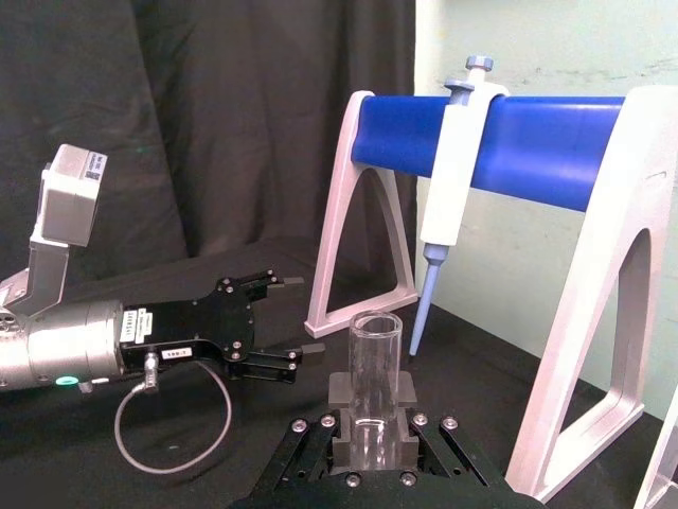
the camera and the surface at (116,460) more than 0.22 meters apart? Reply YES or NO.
YES

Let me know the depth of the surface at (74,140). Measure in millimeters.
Approx. 596 millimeters

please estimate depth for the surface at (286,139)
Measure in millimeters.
Approx. 772 millimeters

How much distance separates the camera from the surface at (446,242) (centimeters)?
Approx. 31.8 centimeters

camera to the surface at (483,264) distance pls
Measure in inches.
Approx. 33.6 inches

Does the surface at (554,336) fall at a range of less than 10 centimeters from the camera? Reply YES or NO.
NO

